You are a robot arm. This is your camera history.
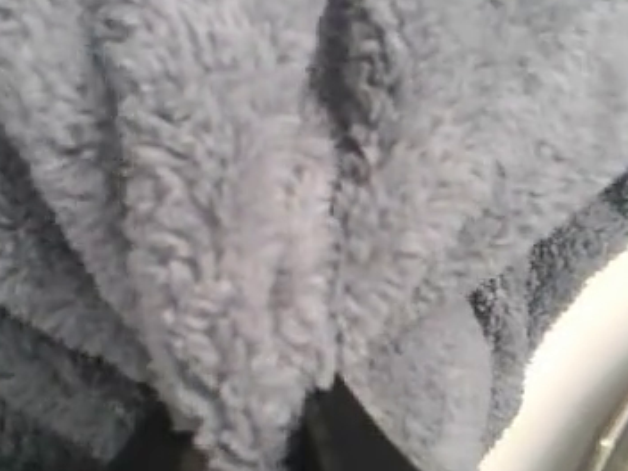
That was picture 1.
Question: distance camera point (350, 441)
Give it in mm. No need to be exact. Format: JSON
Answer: {"value_mm": 96}

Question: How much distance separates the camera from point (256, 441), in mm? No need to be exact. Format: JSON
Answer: {"value_mm": 102}

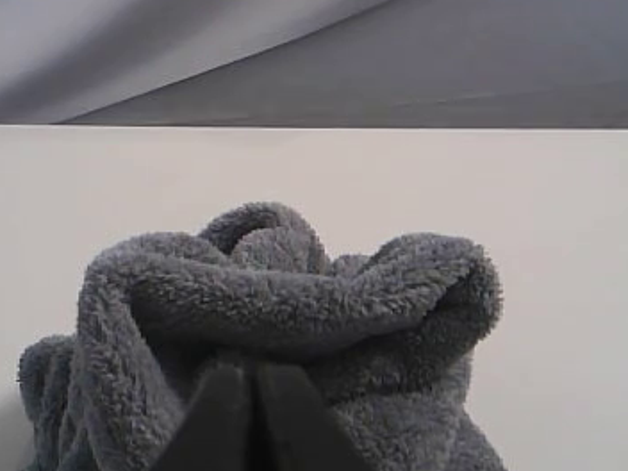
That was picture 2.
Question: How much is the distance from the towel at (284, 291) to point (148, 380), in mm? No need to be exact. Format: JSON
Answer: {"value_mm": 52}

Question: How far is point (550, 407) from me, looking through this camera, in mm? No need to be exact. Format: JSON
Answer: {"value_mm": 416}

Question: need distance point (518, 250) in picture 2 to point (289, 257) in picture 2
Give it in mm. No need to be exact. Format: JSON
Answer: {"value_mm": 249}

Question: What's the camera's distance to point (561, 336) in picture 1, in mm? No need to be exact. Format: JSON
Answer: {"value_mm": 263}

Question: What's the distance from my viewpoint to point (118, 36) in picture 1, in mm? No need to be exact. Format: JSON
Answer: {"value_mm": 108}

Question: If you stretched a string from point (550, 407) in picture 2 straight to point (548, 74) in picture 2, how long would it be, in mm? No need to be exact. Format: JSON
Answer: {"value_mm": 788}

